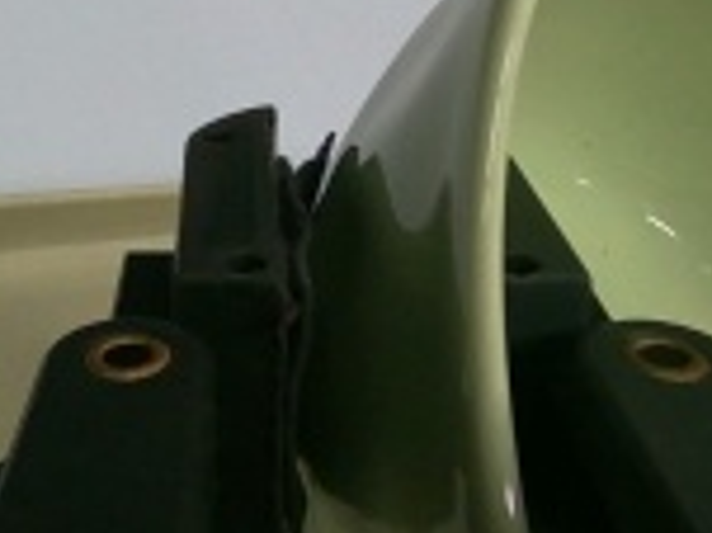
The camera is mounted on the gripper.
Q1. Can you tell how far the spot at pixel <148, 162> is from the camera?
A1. 0.25 metres

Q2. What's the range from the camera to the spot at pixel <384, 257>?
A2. 0.09 metres

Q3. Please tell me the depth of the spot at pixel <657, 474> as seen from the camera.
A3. 0.06 metres

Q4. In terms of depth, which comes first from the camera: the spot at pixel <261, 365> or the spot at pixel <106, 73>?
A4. The spot at pixel <261, 365>

